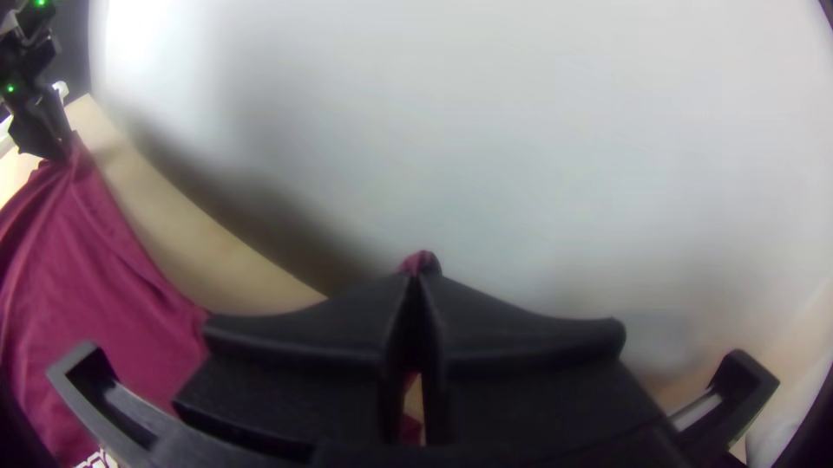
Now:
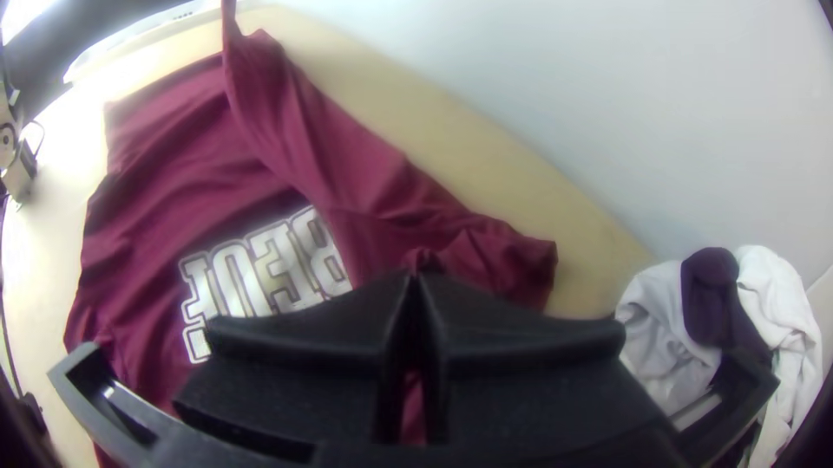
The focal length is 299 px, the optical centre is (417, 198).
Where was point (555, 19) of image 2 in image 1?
[383, 24]
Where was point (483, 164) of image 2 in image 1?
hidden
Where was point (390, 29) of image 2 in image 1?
[183, 104]
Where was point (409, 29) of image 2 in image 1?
[197, 100]
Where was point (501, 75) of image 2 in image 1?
[311, 155]
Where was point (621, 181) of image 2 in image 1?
[554, 293]
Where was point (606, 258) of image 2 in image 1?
out of view
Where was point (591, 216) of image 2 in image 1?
hidden
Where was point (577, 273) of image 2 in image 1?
out of view
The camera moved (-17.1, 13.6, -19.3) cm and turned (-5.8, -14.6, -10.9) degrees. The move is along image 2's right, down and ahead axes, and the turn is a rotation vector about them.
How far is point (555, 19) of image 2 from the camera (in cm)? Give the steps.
In image 1: (383, 24)
Lens distortion: too large to triangulate
Depth ≈ 37.6 cm
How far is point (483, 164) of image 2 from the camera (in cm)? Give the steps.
In image 1: hidden, so can't triangulate
Depth ≈ 36.8 cm
